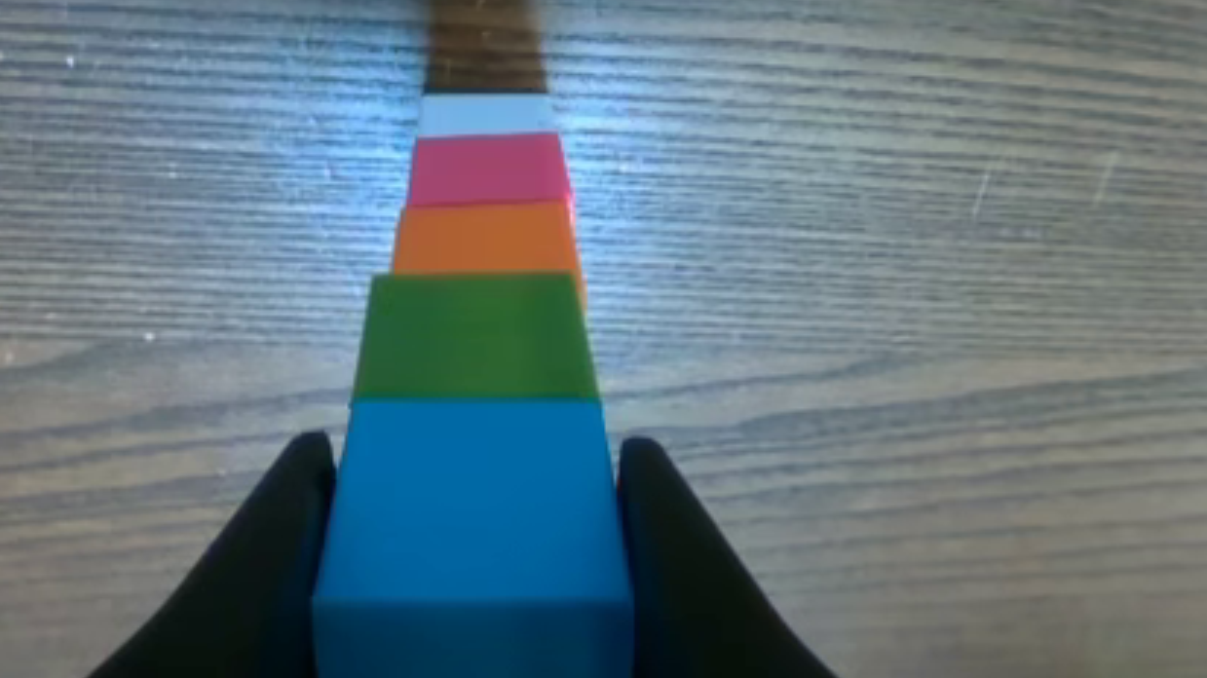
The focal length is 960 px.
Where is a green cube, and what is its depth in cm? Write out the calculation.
Position in the image: (471, 334)
Edges: (363, 336), (585, 336)
Size in the image = 585 - 363 = 222 px
True size ≈ 2.4 cm
Distance = focal length × true size / size in the image = 960 × 2.4 / 222 = 10.4 cm
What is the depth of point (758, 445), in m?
0.235
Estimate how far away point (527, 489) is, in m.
0.083
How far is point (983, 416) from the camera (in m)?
0.233
